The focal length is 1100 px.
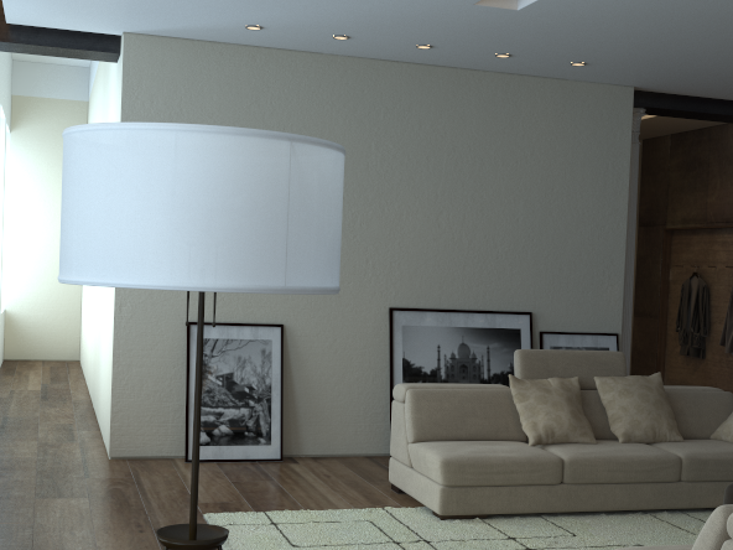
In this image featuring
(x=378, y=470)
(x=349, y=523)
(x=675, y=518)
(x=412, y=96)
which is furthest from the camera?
(x=412, y=96)

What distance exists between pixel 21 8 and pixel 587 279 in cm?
465

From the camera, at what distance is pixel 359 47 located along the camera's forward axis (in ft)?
25.9

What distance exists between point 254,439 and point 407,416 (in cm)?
163

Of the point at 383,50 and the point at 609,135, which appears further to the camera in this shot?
the point at 609,135

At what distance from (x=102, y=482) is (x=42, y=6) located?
3.05 metres

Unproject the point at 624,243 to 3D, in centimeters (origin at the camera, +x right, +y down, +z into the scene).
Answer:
(211, -26, 890)

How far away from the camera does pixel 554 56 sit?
25.8 feet

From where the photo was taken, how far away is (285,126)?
811cm

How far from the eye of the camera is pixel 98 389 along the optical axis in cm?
965

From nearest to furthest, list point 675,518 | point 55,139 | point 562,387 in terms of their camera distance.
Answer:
point 675,518 < point 562,387 < point 55,139

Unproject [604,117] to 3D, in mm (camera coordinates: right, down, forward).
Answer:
(1921, -1271, 8821)

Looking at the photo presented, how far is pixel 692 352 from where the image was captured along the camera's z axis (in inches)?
435

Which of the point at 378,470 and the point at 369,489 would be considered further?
the point at 378,470

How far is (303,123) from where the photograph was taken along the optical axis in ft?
26.7

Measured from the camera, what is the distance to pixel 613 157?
29.0 ft

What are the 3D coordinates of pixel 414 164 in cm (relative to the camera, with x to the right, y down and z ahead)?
(36, -84, 839)

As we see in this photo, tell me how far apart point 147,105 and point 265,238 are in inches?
220

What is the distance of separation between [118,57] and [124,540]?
4014mm

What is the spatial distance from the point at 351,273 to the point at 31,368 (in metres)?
6.96

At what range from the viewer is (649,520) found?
6.33 meters

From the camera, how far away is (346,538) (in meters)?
5.67

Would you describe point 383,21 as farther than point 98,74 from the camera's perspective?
No
